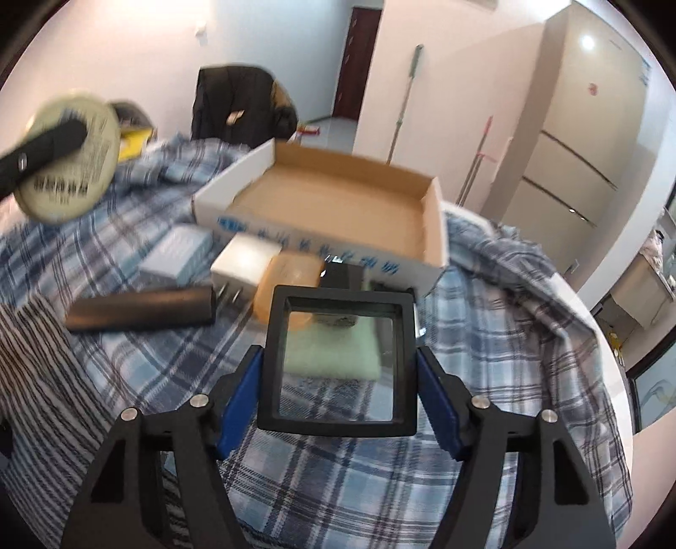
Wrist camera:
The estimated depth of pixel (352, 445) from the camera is 13.7 centimetres.
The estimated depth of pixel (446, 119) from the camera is 122.4 centimetres.
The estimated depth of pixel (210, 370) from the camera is 15.4 centimetres.
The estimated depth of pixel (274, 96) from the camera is 115.5 centimetres.
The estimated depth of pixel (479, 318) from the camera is 22.6 centimetres.
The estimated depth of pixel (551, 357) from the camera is 17.9 centimetres.
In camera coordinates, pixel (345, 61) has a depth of 303.3 centimetres.
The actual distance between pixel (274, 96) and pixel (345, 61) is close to 316.3 centimetres.
